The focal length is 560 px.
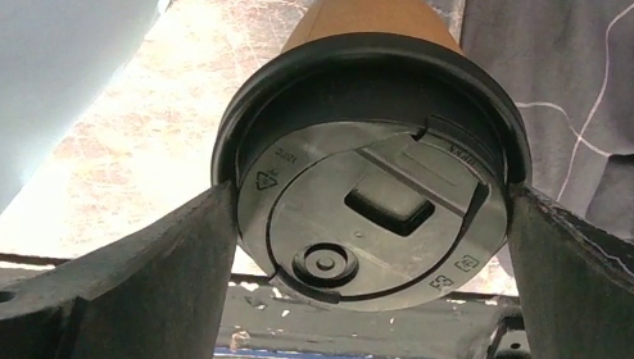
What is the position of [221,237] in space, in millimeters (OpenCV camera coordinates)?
(-22, 14, 137)

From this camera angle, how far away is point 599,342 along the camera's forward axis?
8.5 cm

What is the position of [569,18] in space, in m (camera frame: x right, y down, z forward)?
(0.097, -0.062, 0.201)

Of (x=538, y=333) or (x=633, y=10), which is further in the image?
(x=633, y=10)

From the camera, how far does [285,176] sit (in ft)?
0.45

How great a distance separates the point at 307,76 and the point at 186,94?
126 mm

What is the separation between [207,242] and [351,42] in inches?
2.21

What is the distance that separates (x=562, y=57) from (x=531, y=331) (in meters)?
0.13

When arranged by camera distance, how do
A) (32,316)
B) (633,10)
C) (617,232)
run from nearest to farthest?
(32,316) → (633,10) → (617,232)

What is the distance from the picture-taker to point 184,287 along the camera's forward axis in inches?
4.44

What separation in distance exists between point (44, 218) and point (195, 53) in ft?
0.43

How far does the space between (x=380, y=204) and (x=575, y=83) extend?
118mm

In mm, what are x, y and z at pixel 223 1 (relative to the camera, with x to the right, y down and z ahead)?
(-36, -71, 219)

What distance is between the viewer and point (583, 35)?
8.00 inches

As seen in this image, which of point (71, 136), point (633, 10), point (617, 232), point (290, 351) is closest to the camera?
point (633, 10)

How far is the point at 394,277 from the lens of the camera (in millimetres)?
157

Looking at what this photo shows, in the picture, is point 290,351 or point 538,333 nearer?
point 538,333

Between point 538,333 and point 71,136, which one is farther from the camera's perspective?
point 71,136

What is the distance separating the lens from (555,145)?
22.7cm

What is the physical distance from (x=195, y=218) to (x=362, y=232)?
46mm

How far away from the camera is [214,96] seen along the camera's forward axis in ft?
0.81

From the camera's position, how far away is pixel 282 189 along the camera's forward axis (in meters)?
0.14

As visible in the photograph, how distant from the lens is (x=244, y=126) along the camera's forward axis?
0.468ft
